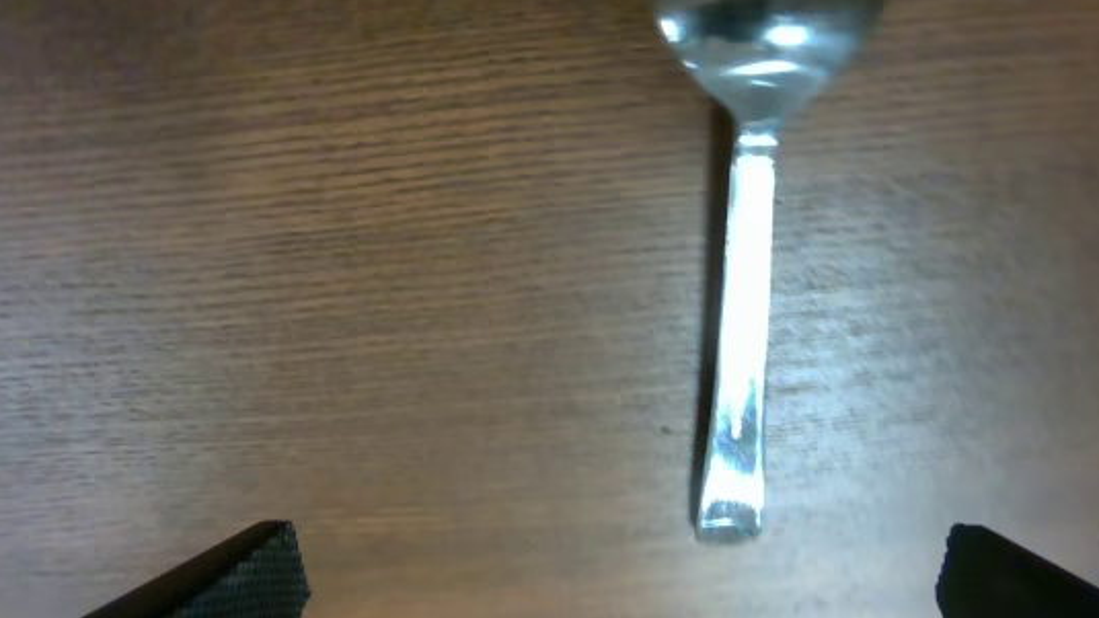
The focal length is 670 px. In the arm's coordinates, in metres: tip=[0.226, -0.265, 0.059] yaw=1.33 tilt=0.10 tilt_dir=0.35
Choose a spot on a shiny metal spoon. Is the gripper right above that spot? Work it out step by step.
Shiny metal spoon: pixel (769, 7)
Where the gripper would land: (598, 317)
Offset right in the image ≈ 0.028 m
Offset up in the image ≈ 0.068 m
Image right, in the arm's axes = (cos(yaw), sin(yaw)) = (cos(1.33), sin(1.33)) = (0.238, 0.971)
Image up, in the arm's axes = (-sin(yaw), cos(yaw)) = (-0.971, 0.238)
Move = offset right · image right + offset up · image up = 0.028 · (0.238, 0.971) + 0.068 · (-0.971, 0.238) = (-0.059, 0.043) m
Goal = tip + move = (0.226, -0.265) + (-0.059, 0.043) = (0.167, -0.222) m
Length of the move = √((-0.059)² + 0.043²) = 0.073 m
Lined up (within 0.02 m)? 0.073 ≥ 0.02, so no
